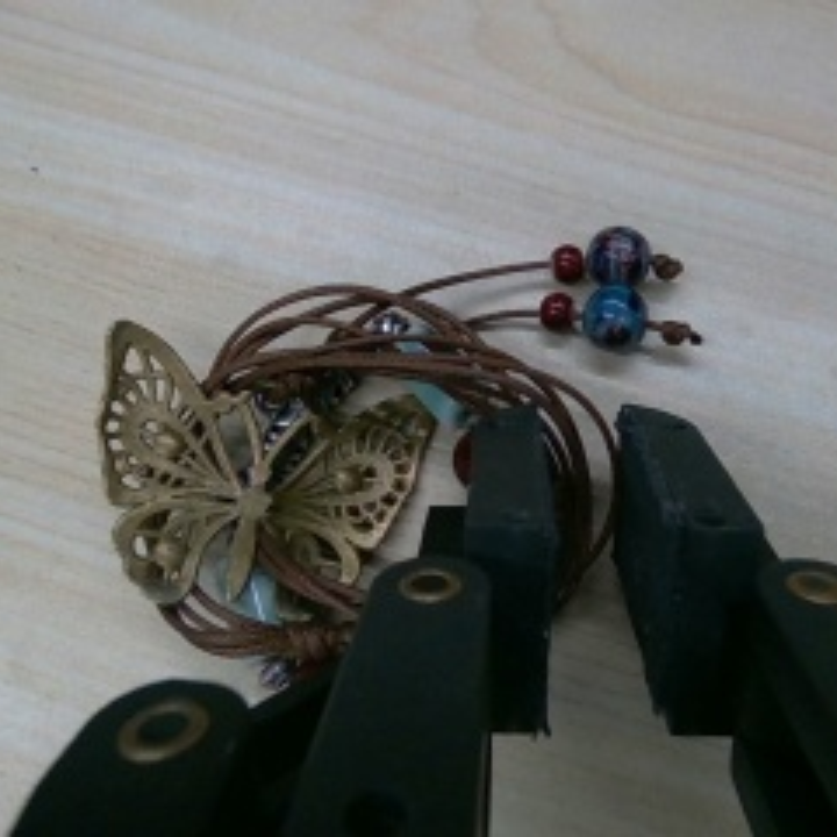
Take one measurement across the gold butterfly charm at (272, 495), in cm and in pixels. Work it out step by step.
True span ≈ 4.2 cm
Endpoints: (104, 451), (387, 525)
Span in the image = √((387 - 104)² + (525 - 451)²) = 293 px
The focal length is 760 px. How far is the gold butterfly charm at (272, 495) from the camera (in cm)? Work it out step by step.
Depth = focal length · true span / span in the image = 760 · 4.2 / 293 = 10.9 cm
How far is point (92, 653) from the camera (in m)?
0.11
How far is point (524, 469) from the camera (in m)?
0.08
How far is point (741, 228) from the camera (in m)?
0.12
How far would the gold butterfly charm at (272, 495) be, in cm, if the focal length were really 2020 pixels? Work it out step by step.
Depth = focal length · true span / span in the image = 2020 · 4.2 / 293 = 29.0 cm
